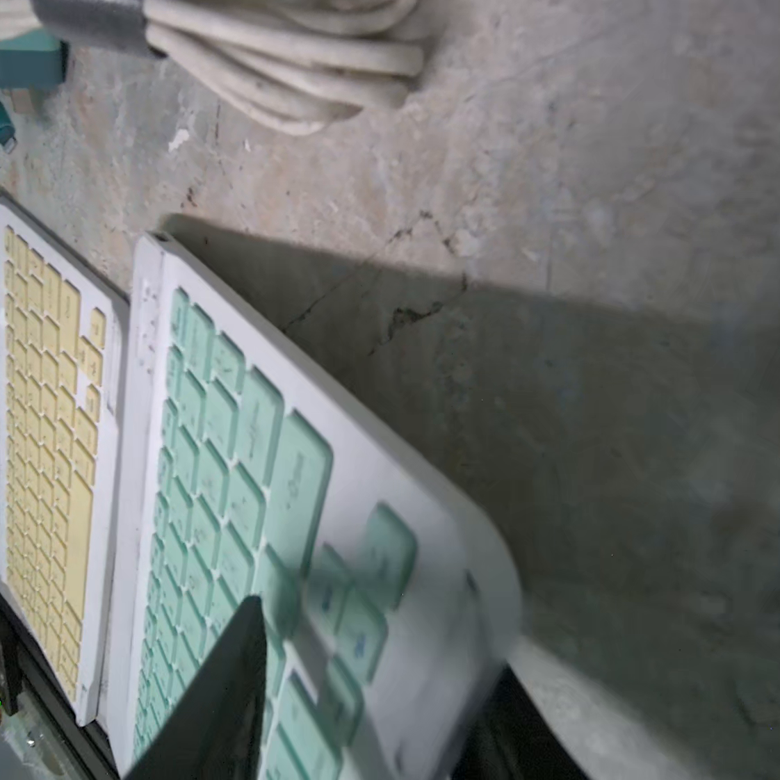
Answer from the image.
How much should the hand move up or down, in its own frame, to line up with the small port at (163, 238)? 0.053 m up
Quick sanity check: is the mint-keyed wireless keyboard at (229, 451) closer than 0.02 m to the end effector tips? no
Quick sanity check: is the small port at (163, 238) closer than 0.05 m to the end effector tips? no
